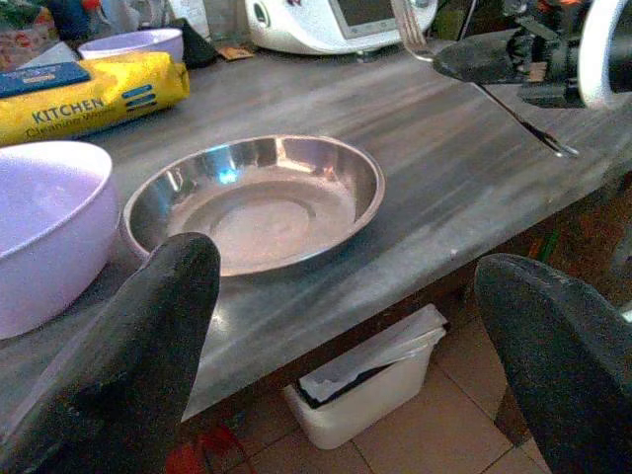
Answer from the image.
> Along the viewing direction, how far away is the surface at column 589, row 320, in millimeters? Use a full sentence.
The surface at column 589, row 320 has a depth from the camera of 68 millimetres.
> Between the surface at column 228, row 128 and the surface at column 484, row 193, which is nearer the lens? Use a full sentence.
Of the surface at column 228, row 128 and the surface at column 484, row 193, the one nearer the lens is the surface at column 484, row 193.
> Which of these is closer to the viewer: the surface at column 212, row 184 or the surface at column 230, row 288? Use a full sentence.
Of the surface at column 212, row 184 and the surface at column 230, row 288, the lower depth value goes to the surface at column 230, row 288.
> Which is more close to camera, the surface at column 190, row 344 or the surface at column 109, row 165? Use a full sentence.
Depth-wise, of the surface at column 190, row 344 and the surface at column 109, row 165, the nearer is the surface at column 190, row 344.
